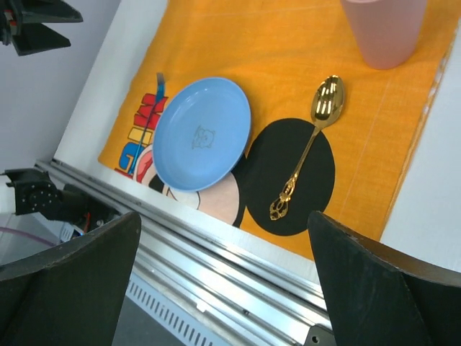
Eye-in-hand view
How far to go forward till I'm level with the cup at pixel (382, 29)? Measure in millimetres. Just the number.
222

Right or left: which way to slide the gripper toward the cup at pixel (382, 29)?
right

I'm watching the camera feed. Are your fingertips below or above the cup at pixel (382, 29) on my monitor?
below

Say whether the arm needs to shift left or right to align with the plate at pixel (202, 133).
left

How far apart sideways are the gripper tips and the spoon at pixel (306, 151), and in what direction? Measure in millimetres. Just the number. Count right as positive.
107

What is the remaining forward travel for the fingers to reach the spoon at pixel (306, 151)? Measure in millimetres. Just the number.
189

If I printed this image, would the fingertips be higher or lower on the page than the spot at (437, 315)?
higher

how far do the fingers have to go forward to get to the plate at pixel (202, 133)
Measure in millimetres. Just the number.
288

